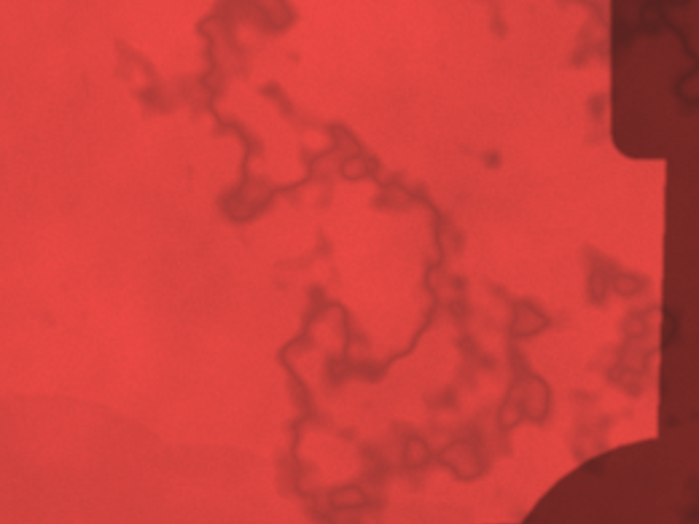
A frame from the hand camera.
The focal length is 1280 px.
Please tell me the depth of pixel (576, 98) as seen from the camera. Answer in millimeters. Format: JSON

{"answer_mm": 273}

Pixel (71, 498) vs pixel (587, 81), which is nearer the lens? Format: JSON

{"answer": "pixel (587, 81)"}

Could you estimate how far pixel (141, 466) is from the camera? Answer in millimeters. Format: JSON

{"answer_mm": 311}

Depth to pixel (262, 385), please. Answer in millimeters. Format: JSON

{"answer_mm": 301}

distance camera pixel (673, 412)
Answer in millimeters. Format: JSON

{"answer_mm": 278}

